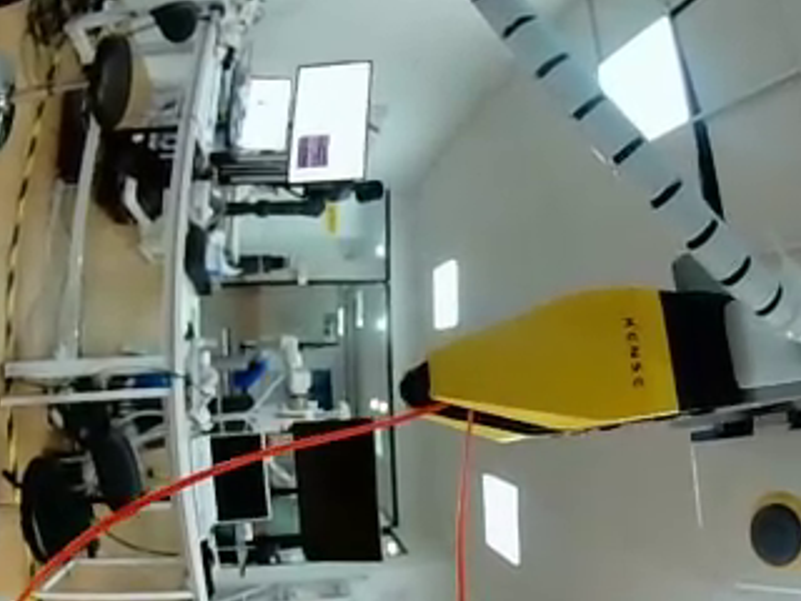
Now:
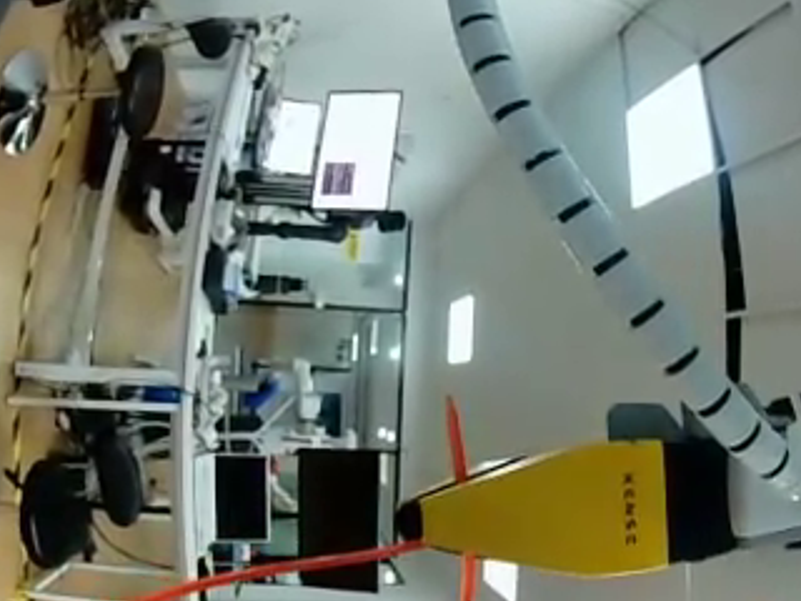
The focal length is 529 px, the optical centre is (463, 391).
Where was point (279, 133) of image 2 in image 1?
[250, 112]
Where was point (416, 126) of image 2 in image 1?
[388, 95]
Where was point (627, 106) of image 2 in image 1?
[598, 60]
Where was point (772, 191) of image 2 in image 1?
[749, 136]
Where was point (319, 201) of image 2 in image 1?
[295, 175]
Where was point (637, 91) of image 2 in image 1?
[607, 45]
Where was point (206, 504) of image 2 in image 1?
[205, 486]
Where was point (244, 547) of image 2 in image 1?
[246, 527]
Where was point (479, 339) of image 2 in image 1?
[465, 302]
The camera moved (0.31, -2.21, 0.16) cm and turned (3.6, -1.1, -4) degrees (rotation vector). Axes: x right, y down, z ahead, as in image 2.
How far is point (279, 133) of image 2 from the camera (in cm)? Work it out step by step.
Same point in image 1: (250, 112)
Lens distortion: too large to triangulate
Depth: about 209.7 cm
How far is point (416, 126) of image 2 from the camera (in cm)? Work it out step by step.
Same point in image 1: (388, 95)
Lens distortion: too large to triangulate
Depth: about 387.9 cm
